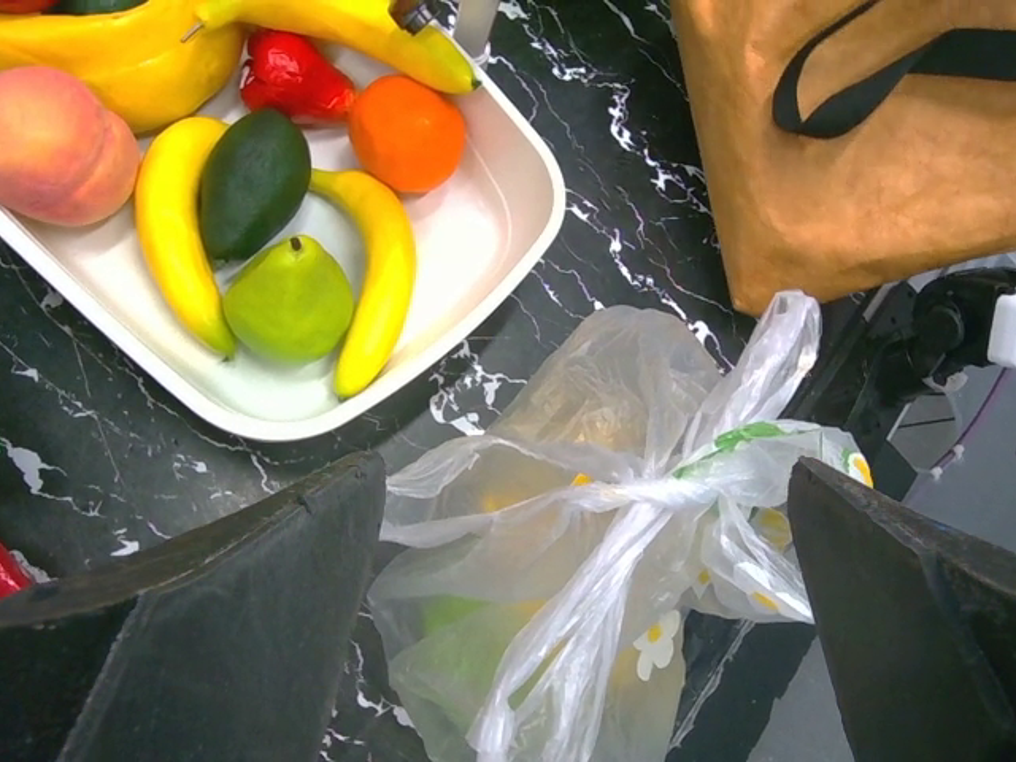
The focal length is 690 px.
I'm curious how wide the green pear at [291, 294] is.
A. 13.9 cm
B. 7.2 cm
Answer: B. 7.2 cm
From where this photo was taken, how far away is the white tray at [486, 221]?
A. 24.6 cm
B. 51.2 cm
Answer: B. 51.2 cm
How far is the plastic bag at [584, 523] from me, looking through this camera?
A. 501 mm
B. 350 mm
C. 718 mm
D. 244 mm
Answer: D. 244 mm
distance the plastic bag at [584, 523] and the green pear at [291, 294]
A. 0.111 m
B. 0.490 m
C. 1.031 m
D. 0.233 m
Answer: D. 0.233 m
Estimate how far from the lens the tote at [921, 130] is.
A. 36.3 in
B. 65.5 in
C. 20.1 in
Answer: C. 20.1 in
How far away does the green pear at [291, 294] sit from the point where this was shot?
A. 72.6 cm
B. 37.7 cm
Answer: B. 37.7 cm
